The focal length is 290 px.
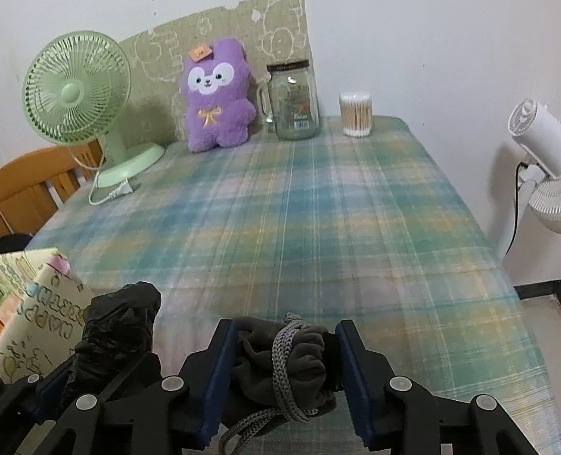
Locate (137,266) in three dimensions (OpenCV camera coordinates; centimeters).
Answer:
(-15.9, 4.1, 29.8)

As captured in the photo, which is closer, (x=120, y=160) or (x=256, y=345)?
(x=256, y=345)

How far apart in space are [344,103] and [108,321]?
1.549 ft

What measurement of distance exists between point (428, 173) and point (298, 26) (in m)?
0.384

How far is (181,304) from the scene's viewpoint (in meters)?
0.244

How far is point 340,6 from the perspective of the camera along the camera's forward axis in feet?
1.457

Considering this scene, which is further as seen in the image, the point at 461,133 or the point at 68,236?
the point at 461,133

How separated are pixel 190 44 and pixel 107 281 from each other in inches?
19.61

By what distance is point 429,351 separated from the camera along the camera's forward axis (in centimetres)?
17.0

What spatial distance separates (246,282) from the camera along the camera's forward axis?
253mm

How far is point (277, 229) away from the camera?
0.307 metres

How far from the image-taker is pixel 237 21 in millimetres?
479

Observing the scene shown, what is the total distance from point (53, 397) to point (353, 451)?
159 mm

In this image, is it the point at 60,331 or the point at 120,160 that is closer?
the point at 60,331

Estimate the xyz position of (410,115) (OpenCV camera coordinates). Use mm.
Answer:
(277, -249, 562)

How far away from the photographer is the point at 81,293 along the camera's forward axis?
18.5 cm

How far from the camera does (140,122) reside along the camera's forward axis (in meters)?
0.622
